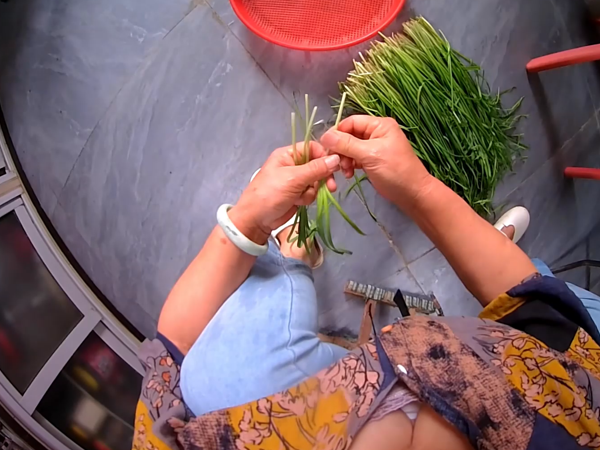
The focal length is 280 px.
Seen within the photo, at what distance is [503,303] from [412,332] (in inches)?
4.97

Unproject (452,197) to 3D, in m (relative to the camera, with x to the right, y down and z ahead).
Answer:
(0.168, -0.027, 0.270)

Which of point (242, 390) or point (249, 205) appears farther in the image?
point (249, 205)

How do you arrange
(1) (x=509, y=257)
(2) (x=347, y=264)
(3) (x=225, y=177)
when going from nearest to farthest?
(1) (x=509, y=257), (3) (x=225, y=177), (2) (x=347, y=264)

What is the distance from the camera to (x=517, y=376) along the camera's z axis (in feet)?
0.479

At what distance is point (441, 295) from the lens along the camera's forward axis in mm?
674

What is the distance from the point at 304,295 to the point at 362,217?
13.29 inches

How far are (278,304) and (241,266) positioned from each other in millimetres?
72

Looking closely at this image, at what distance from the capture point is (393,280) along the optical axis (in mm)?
662

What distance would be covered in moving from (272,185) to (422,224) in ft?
0.571

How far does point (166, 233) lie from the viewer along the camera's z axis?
2.168 ft

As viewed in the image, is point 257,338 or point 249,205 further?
point 249,205

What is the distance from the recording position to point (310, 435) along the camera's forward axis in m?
0.151

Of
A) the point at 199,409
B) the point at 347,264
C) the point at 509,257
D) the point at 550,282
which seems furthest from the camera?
the point at 347,264

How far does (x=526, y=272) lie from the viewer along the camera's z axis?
0.234 metres

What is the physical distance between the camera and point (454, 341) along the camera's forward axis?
0.672 feet

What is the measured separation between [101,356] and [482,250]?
41.33 inches

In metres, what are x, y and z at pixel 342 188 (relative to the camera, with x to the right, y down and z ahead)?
(0.090, -0.077, 0.576)

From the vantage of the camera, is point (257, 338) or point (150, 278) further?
point (150, 278)

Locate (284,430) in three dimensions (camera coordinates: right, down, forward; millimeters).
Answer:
(-12, 140, 149)

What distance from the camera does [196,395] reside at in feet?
0.578

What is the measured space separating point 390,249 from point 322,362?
1.454 feet

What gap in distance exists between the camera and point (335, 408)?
0.556 ft
